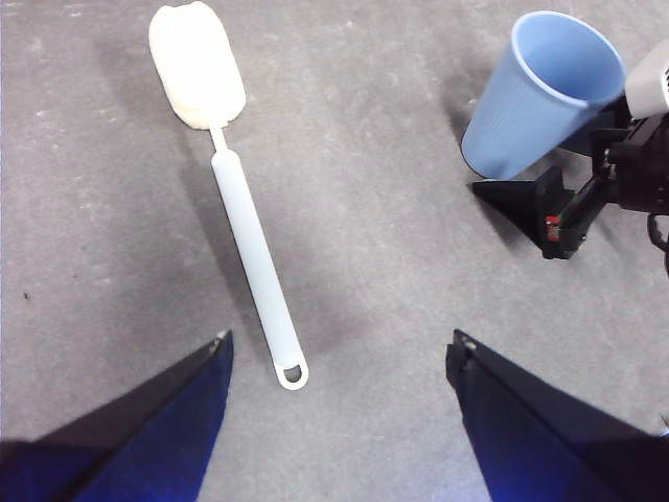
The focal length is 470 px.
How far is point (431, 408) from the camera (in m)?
0.309
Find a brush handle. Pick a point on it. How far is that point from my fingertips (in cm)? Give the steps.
Where the fingertips would meet: at (342, 347), depth: about 13.3 cm
Brush handle: at (226, 164), depth: about 32.2 cm
Ahead = object depth - fingertip depth = 32.2 - 13.3 = 18.9 cm
Right of the fingertips: about -7.9 cm
Down from the fingertips: about -8.6 cm
Straight-line distance = sqrt(ahead^2 + right^2 + down^2) = sqrt(18.9^2 + (-7.9)^2 + (-8.6)^2) = 22.2 cm
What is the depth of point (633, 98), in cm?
27.0
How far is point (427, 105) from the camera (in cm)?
41.9
